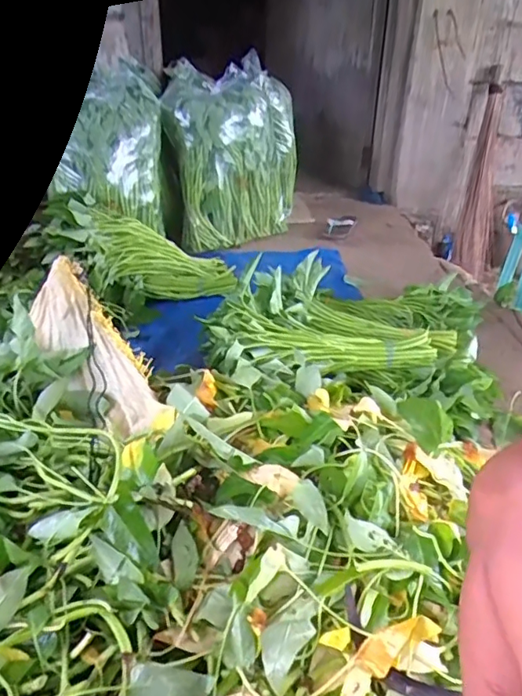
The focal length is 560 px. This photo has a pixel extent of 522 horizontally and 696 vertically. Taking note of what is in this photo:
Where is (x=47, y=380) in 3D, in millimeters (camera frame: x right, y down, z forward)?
(-364, 55, 951)

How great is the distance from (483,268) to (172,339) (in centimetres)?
148.9

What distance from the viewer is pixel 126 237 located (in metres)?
1.604

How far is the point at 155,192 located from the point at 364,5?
87.9 cm

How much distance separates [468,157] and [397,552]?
1.910m

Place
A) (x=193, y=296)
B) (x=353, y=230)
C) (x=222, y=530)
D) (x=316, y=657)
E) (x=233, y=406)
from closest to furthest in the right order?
(x=316, y=657) → (x=222, y=530) → (x=233, y=406) → (x=193, y=296) → (x=353, y=230)

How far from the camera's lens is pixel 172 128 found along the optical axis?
170.3 centimetres

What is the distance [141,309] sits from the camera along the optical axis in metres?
1.505

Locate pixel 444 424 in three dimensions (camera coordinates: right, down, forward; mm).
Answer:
(294, 122, 894)

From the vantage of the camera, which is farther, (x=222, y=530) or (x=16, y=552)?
(x=222, y=530)

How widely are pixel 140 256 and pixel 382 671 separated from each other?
123.2 centimetres

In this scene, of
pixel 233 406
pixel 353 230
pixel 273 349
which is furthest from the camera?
pixel 353 230

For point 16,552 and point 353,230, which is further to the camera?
point 353,230

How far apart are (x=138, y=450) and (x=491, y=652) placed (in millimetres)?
496

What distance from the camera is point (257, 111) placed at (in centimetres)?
171.1

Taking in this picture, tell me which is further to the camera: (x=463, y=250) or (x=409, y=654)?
(x=463, y=250)

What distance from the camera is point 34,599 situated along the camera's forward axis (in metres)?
0.670

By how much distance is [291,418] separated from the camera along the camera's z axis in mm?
931

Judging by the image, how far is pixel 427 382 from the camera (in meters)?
1.197

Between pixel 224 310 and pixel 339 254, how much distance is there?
84.0cm

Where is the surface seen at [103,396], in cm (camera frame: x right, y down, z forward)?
(-27.5, 8.6, 97.6)

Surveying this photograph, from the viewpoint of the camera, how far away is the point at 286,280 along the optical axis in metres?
1.385

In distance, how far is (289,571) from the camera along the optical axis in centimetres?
71.0
